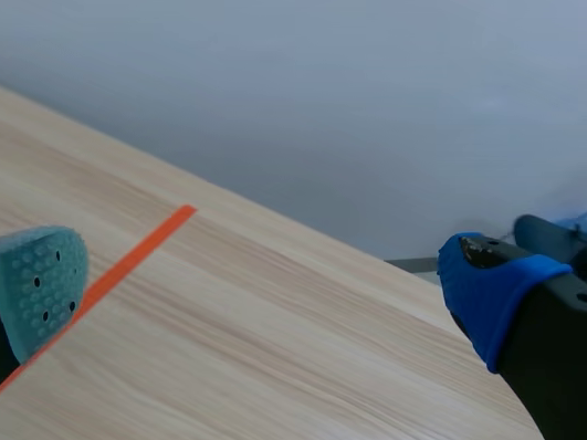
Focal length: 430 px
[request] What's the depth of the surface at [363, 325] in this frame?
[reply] The depth is 49.1 centimetres.
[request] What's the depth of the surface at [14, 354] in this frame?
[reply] The depth is 9.1 centimetres.
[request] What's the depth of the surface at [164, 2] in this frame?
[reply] The depth is 83.1 centimetres.
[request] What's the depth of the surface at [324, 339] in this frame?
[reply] The depth is 46.3 centimetres.
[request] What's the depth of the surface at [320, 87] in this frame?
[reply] The depth is 101.3 centimetres.
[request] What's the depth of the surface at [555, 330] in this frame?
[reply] The depth is 7.4 centimetres.
